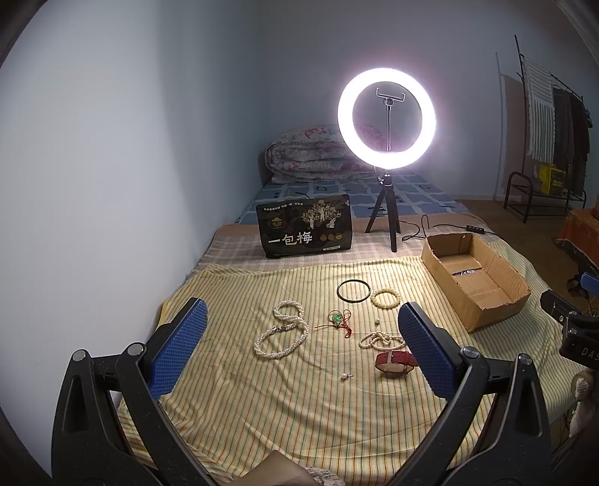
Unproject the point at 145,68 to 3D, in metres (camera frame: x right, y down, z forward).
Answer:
(-0.354, -0.383, 0.332)

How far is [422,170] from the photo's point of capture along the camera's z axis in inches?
68.60

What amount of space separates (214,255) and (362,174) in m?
1.014

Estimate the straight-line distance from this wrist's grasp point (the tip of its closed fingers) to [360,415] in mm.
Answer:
245

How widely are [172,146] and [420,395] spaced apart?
0.727 meters

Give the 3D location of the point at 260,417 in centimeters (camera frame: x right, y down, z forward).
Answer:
(-5.5, 25.0, 24.2)

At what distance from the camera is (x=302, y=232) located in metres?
0.591

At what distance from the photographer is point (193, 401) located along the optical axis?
0.838ft

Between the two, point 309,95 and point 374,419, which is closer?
point 374,419

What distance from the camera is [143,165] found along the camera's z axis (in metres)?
0.395

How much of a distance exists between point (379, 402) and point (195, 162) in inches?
28.51

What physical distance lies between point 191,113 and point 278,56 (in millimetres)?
1285

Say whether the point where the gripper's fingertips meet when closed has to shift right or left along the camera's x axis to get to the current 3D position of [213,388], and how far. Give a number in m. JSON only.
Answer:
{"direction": "left", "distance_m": 0.134}

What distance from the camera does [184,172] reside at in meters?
0.562

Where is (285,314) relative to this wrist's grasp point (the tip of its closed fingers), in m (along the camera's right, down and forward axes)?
(-0.028, 0.117, 0.294)

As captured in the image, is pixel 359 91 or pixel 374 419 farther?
pixel 359 91

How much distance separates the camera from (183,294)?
47.5cm

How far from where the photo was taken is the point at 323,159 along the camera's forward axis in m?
1.290

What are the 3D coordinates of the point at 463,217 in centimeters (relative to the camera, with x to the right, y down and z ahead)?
(62.4, -7.0, 72.2)

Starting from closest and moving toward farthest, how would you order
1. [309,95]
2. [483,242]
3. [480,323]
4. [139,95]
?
[480,323] → [139,95] → [483,242] → [309,95]

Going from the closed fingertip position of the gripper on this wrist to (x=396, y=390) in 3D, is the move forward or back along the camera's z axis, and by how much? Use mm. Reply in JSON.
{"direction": "forward", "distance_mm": 127}

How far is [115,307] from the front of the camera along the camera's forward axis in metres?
0.301

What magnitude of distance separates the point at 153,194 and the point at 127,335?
307 mm

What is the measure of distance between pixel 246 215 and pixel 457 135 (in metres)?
1.892

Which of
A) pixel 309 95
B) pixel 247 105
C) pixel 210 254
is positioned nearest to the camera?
pixel 210 254

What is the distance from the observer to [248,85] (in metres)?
1.065

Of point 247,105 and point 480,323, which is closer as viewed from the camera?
point 480,323
